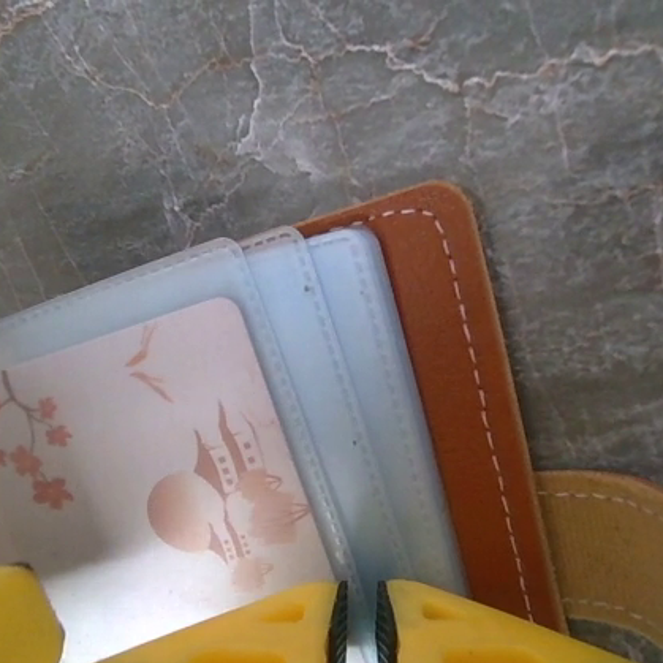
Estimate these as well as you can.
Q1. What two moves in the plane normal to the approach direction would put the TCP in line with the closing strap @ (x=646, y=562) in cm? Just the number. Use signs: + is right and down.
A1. 3.6, -1.7

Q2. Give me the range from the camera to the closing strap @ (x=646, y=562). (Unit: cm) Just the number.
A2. 7.8

